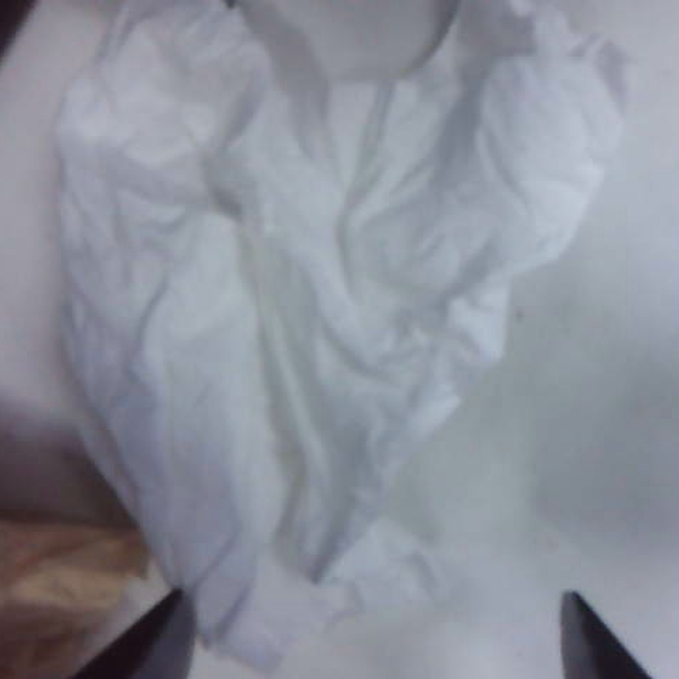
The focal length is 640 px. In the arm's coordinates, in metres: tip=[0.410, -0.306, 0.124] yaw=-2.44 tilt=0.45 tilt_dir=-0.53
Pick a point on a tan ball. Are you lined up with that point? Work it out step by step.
Tan ball: pixel (40, 580)
Where the gripper would land: (407, 534)
Offset right in the image ≈ -0.068 m
Offset up in the image ≈ -0.011 m
Image right, in the arm's axes = (cos(yaw), sin(yaw)) = (cos(-2.44), sin(-2.44)) = (-0.764, -0.645)
Image up, in the arm's axes = (-sin(yaw), cos(yaw)) = (0.645, -0.764)
Move = offset right × image right + offset up × image up = -0.068 × (-0.764, -0.645) + (-0.011) × (0.645, -0.764) = (0.045, 0.052) m
Goal = tip + move = (0.410, -0.306) + (0.045, 0.052) = (0.455, -0.254) m
Length of the move = √(0.045² + 0.052²) = 0.069 m
Lined up (within 0.02 m)? 0.069 ≥ 0.02, so no
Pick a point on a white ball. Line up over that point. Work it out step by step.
White ball: pixel (323, 310)
Where the gripper would land: (407, 534)
Offset right in the image ≈ -0.015 m
Offset up in the image ≈ 0.041 m
Image right, in the arm's axes = (cos(yaw), sin(yaw)) = (cos(-2.44), sin(-2.44)) = (-0.764, -0.645)
Image up, in the arm's axes = (-sin(yaw), cos(yaw)) = (0.645, -0.764)
Move = offset right × image right + offset up × image up = -0.015 × (-0.764, -0.645) + 0.041 × (0.645, -0.764) = (0.038, -0.022) m
Goal = tip + move = (0.410, -0.306) + (0.038, -0.022) = (0.448, -0.328) m
Length of the move = √(0.038² + (-0.022)²) = 0.044 m
Already lined up (within 0.02 m)? 0.044 ≥ 0.02, so no
